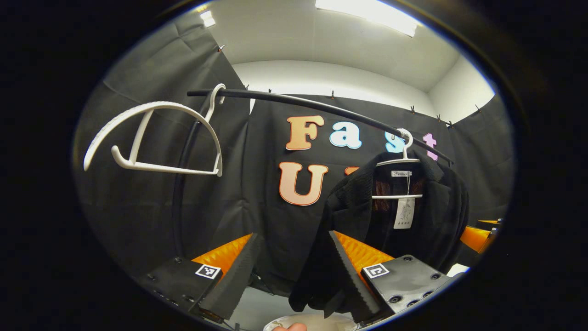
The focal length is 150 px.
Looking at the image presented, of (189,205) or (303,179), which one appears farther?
(303,179)

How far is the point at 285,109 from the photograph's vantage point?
3.833 ft

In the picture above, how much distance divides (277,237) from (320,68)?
245.1cm

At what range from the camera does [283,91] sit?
1.297 meters

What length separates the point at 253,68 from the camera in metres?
1.766

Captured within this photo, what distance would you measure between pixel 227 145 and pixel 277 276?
122.1cm

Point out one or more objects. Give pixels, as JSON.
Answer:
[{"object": "bare hanger", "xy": [156, 138]}]

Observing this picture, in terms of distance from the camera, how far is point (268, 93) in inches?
10.64

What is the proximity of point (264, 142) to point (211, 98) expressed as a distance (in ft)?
3.022

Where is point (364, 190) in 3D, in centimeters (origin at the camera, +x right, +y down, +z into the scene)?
(15.5, 5.6, 29.0)

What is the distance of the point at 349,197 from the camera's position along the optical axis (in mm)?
309

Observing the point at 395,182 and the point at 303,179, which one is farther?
the point at 303,179

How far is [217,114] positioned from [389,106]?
1406 millimetres

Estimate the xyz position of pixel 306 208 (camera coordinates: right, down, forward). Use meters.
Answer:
(0.089, 0.322, 0.962)

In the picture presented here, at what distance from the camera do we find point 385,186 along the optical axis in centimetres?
31.1

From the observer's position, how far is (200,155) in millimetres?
653

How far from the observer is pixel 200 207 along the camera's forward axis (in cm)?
66.9

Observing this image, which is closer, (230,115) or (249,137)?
(230,115)
